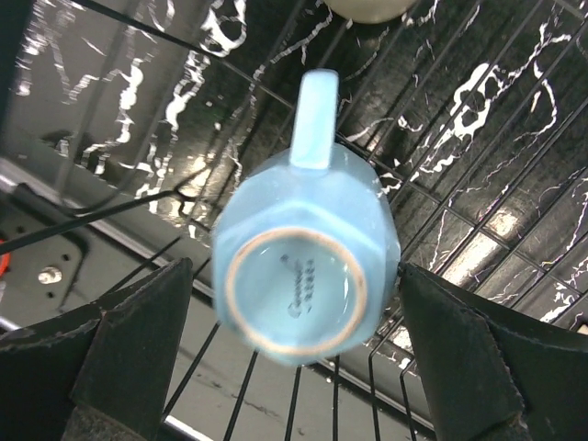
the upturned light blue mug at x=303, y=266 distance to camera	11.4 cm
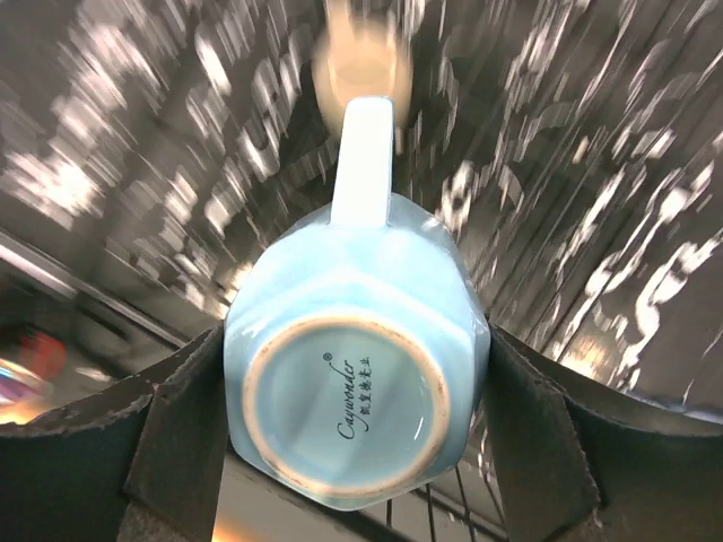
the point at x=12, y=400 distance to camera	39.1 cm
